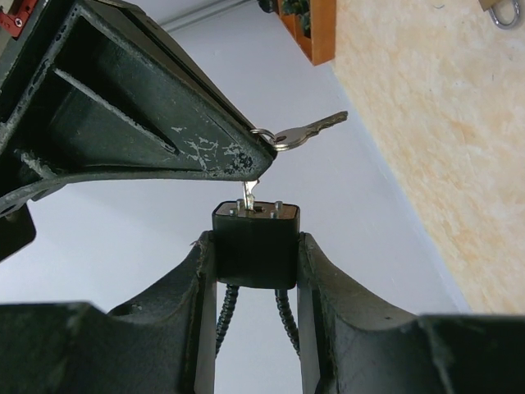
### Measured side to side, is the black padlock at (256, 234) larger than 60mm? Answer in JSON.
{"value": false}

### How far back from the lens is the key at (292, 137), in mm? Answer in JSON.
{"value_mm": 133}

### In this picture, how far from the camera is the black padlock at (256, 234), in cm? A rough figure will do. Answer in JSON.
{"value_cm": 13}

